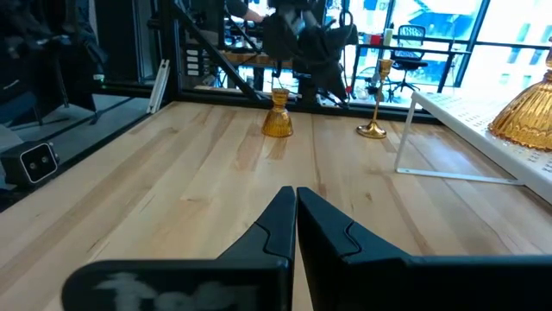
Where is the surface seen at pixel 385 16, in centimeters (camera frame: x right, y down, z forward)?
(120.4, -151.0, 303.3)

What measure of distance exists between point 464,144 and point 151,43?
0.867m

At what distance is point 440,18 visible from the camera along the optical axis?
3.015 metres

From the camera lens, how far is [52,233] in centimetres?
30.2

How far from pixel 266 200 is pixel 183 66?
0.513 m

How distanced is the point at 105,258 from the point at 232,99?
21.25 inches

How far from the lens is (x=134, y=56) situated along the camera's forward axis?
83.3cm

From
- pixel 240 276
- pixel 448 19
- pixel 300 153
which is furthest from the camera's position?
pixel 448 19

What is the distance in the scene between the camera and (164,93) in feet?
2.359

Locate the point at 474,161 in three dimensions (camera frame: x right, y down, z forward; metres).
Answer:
(0.384, 0.012, 0.533)

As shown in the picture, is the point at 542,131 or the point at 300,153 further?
the point at 300,153

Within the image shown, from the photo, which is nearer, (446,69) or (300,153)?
(300,153)

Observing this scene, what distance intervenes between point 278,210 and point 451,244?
0.331m

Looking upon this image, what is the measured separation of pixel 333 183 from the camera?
0.431m

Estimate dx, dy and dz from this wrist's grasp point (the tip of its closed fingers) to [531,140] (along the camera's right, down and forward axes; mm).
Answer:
(217, -32, 136)

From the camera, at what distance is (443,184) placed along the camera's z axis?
17.69 inches

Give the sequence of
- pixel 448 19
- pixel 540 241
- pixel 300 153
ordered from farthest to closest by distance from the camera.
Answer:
pixel 448 19, pixel 300 153, pixel 540 241

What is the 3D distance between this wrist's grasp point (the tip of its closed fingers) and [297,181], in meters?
0.322

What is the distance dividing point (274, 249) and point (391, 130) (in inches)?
26.06

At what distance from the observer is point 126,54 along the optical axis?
82.9 centimetres

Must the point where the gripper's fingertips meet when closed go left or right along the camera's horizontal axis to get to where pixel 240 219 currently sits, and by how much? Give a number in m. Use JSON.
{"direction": "left", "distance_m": 0.053}

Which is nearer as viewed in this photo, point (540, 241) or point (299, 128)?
point (540, 241)

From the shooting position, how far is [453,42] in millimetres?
3102

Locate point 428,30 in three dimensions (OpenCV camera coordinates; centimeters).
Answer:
(169.5, -137.6, 306.5)

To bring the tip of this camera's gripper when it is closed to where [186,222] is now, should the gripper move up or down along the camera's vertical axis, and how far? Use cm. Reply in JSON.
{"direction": "down", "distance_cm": 6.1}

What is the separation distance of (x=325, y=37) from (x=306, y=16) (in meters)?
0.055

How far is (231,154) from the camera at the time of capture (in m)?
0.500
